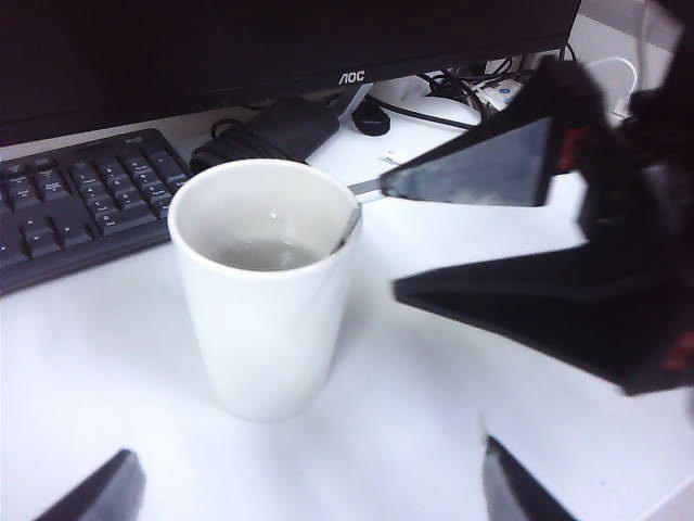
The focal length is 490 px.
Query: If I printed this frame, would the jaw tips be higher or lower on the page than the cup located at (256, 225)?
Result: Lower
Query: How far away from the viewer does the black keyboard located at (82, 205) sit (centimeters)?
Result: 34.0
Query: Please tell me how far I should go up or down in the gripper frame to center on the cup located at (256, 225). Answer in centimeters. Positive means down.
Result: 2.9
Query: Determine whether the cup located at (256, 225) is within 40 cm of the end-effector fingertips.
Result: Yep
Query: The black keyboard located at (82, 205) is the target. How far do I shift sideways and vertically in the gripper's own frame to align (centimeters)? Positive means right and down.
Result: -18.1, 5.2
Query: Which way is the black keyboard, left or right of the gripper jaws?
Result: left
